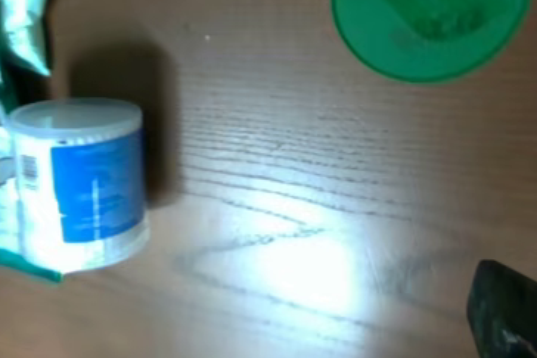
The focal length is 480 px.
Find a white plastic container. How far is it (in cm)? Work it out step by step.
Position in the image: (77, 134)
Edges: (17, 188), (141, 181)
Size in the image = sqrt((141 - 17)**2 + (188 - 181)**2) = 124 px
Real size ~ 6.8 cm
Depth = focal length * real size / size in the image = 480 * 6.8 / 124 = 26.3 cm
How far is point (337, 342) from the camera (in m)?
0.32
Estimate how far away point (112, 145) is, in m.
0.26
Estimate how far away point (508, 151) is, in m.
0.25
